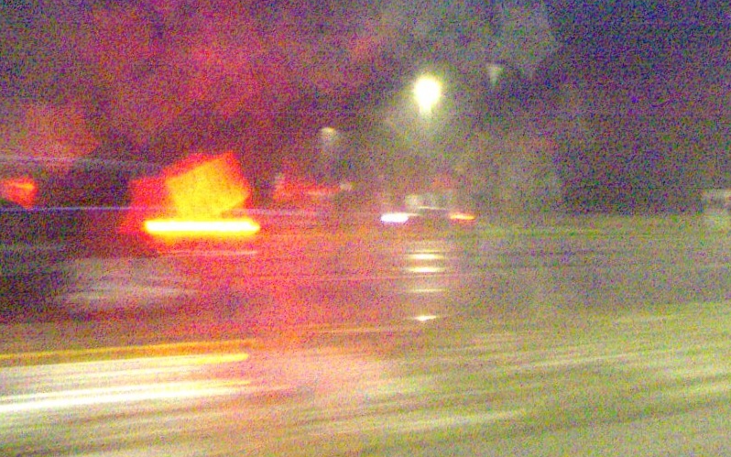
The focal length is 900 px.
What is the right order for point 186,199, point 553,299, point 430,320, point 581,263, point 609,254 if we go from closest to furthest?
1. point 430,320
2. point 186,199
3. point 553,299
4. point 581,263
5. point 609,254

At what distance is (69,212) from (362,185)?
61.3m

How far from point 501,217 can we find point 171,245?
16171mm

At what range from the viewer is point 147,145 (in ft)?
28.4

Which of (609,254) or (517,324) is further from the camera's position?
(609,254)

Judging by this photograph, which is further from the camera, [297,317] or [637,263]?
[637,263]

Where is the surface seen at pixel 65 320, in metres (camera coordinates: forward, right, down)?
(8.20, -2.61, 0.75)

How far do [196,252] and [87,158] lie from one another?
129 cm

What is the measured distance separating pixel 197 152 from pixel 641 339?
4.30 meters

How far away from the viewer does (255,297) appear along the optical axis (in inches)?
370

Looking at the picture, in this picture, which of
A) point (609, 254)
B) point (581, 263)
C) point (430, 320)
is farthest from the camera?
point (609, 254)

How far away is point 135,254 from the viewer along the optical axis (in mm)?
8433

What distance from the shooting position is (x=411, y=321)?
7.54m

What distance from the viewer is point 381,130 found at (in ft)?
224

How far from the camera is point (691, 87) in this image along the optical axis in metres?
68.1

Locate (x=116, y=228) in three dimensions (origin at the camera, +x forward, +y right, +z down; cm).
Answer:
(840, -224, -1)

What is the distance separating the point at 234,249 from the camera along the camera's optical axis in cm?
883

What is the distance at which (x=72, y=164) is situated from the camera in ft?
27.6

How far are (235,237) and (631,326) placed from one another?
382 centimetres

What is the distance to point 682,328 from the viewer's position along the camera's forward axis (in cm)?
749

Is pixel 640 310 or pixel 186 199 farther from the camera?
pixel 186 199

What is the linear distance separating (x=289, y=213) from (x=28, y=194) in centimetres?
1170

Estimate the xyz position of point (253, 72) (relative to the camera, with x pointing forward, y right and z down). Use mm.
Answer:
(8853, -1090, -1470)
